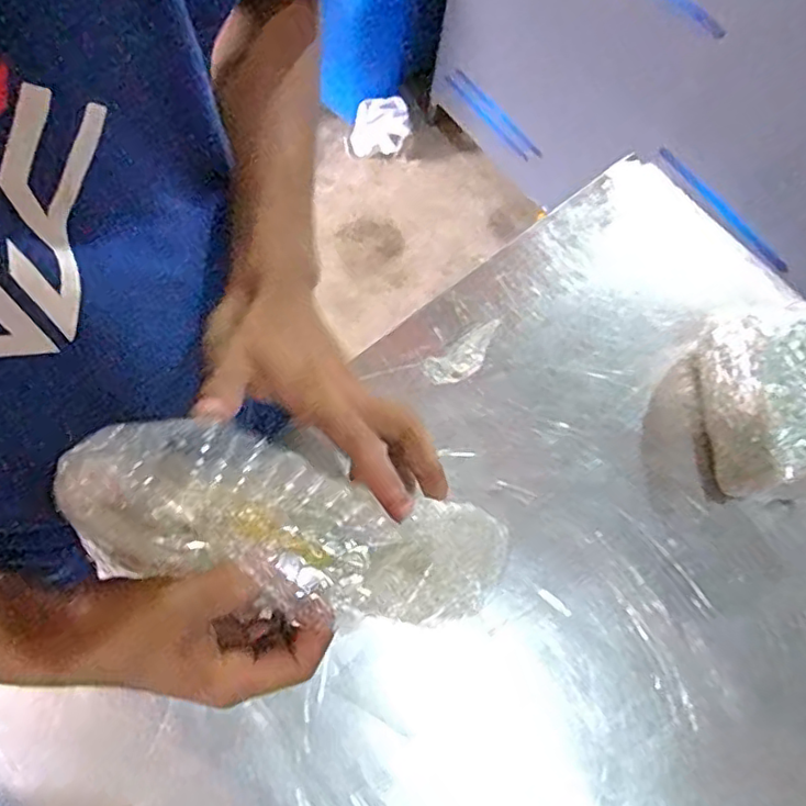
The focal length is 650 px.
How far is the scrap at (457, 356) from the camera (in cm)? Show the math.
Endpoints: (423, 373), (501, 322)
Physical size ≈ 9.3 cm
Size in pixels = √((501 − 423)² + (373 − 322)²) = 93 px
Distance from the camera = focal length × physical size ÷ size in pixels = 650 × 9.3 ÷ 93 = 65.0 cm
